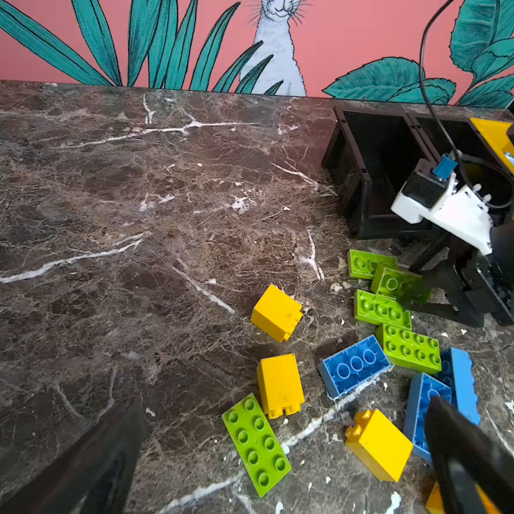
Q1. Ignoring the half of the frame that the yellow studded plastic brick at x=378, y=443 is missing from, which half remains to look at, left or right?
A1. right

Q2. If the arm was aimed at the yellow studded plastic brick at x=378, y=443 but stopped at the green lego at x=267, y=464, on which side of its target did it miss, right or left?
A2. left

